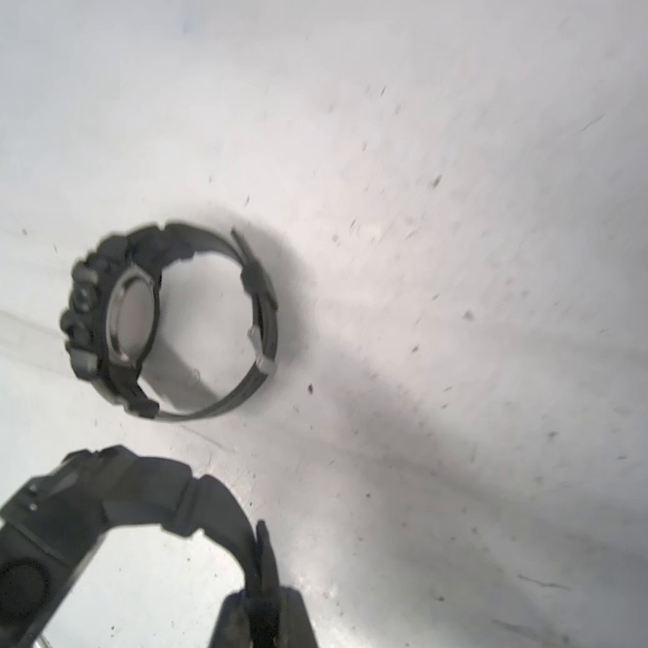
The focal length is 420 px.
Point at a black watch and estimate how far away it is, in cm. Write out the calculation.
Pixel: (111, 317)
Edges: (67, 339), (277, 306)
Size in the image = √((277 - 67)² + (339 - 306)²) = 213 px
Actual size ≈ 8.4 cm
Distance from the camera = focal length · actual size / size in the image = 420 · 8.4 / 213 = 16.6 cm
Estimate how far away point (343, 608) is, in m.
0.159
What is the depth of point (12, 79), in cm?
25.3
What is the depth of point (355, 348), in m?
0.159
